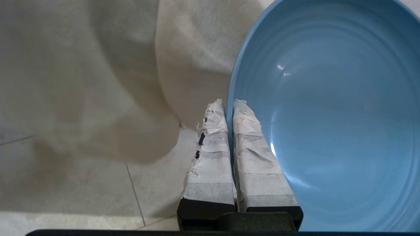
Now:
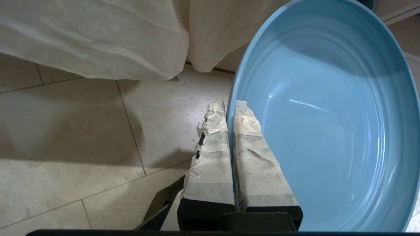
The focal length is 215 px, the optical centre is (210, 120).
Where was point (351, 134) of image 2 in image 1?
out of view
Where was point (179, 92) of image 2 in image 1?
[182, 136]
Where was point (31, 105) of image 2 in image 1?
[28, 156]
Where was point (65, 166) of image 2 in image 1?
[62, 217]
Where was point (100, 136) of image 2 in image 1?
[98, 186]
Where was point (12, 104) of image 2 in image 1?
[11, 156]
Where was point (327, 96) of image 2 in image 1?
out of view
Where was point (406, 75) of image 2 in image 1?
out of view
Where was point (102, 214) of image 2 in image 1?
out of view
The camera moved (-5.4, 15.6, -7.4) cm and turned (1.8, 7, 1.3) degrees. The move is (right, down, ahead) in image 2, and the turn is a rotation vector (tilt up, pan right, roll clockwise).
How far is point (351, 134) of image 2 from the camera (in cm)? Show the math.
Same point in image 1: out of view, so can't triangulate
Depth by eye ~ 18.3 cm
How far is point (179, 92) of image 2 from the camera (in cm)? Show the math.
Same point in image 1: (182, 136)
Lens distortion: small
Without the rotation = (182, 136) rotated by (-1.8, -7, -1.3) degrees = (155, 144)
Disparity in y = 144 - 92 = 52 px
Pixels from centre = 144 - 120 = 24 px
Depth = (focal length * move down - pixels from centre * move ahead) / disparity = (215 * 15.6 - 24 * (-7.4)) / 52 = (3354 - (-177.6)) / 52 = 3531.6 / 52 = 67.9 cm
